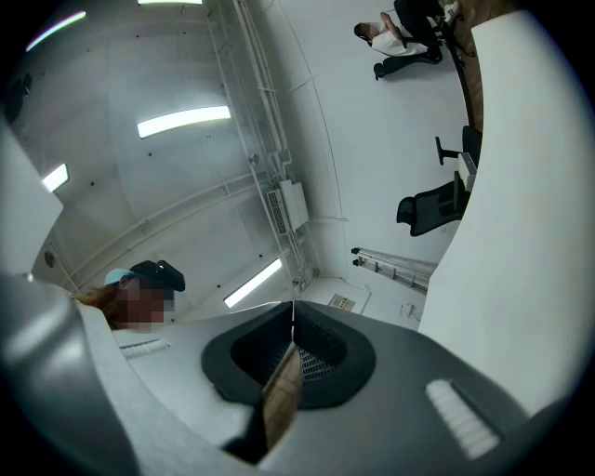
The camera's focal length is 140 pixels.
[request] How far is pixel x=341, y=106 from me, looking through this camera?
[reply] about 156.7 cm
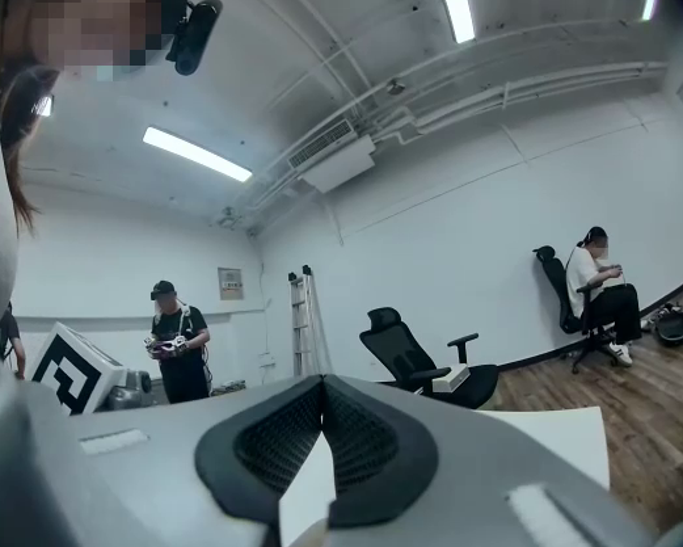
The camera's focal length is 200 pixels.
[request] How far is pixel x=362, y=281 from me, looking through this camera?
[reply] about 251.3 cm
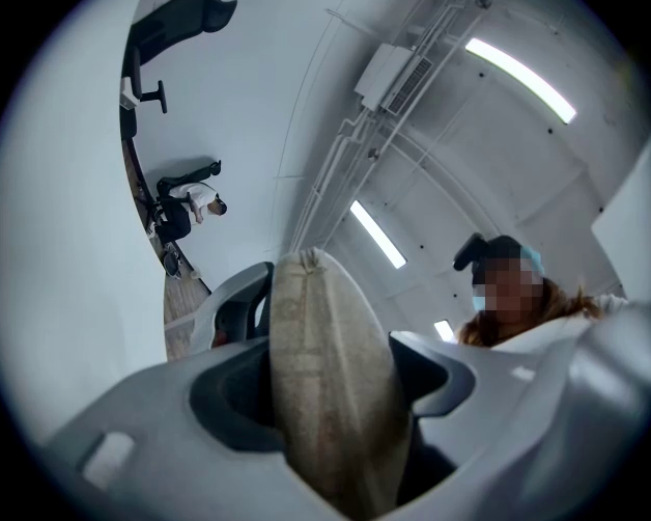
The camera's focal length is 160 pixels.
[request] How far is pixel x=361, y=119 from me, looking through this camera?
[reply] about 163.4 cm
